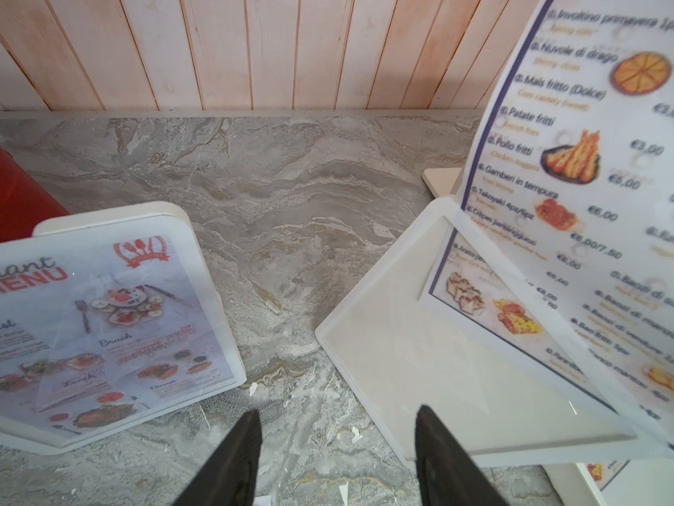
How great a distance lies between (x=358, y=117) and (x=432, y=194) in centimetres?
17.7

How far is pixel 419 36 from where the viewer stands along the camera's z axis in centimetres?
44.6

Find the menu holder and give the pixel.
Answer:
(70,341)

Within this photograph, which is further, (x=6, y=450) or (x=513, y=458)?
(x=6, y=450)

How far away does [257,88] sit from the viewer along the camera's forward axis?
0.447m

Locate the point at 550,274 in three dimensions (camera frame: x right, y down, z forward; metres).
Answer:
(0.107, 0.010, 0.141)

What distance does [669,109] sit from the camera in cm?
9.9

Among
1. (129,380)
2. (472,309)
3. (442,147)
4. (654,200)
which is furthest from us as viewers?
(442,147)

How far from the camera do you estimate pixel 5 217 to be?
0.760 ft

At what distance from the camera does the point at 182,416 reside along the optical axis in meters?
0.273

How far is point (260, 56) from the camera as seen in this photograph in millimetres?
408

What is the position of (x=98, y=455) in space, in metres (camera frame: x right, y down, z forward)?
(-0.212, 0.169, 0.249)

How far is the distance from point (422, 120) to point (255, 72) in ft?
0.971

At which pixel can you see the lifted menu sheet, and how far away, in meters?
(619, 175), 0.112 meters

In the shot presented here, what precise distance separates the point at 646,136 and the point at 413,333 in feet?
0.524

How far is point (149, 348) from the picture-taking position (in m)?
0.188

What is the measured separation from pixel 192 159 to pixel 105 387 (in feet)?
0.938

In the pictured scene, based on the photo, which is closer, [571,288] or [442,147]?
[571,288]

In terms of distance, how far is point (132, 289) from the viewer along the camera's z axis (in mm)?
148
